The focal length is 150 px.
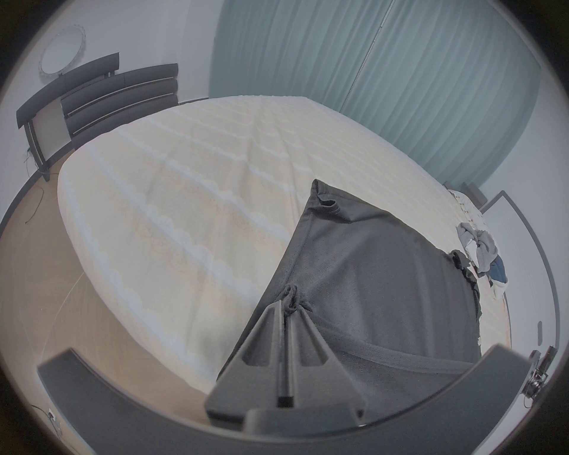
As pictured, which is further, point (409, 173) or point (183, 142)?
point (409, 173)

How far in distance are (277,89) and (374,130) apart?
1.054m

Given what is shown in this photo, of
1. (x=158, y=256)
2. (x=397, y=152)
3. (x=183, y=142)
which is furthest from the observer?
(x=397, y=152)

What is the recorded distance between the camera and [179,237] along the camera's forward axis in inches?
5.47

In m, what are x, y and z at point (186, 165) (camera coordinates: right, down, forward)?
(-0.146, -0.094, 0.199)

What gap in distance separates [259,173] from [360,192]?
209 mm

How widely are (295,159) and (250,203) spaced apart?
6.16 inches

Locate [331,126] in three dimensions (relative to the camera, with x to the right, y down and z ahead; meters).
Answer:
(0.200, -0.426, 0.561)

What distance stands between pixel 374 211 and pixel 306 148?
21.0 cm

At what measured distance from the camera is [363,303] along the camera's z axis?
14.5cm

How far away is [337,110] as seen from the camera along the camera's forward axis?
117.2 centimetres

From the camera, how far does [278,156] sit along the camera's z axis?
279 millimetres

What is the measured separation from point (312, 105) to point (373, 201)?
2.929 ft

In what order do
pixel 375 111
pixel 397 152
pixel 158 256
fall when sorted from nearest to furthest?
pixel 158 256 < pixel 397 152 < pixel 375 111

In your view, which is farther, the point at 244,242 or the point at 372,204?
the point at 372,204

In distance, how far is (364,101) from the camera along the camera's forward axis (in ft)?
3.343

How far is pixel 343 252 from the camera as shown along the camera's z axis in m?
0.176

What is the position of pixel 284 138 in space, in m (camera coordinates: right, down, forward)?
(0.002, -0.217, 0.341)

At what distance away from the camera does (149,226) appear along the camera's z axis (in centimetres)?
13.4

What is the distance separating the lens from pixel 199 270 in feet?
0.424

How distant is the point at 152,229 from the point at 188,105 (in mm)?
471

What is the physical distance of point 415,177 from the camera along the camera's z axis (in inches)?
23.07

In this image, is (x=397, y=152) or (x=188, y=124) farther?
(x=397, y=152)
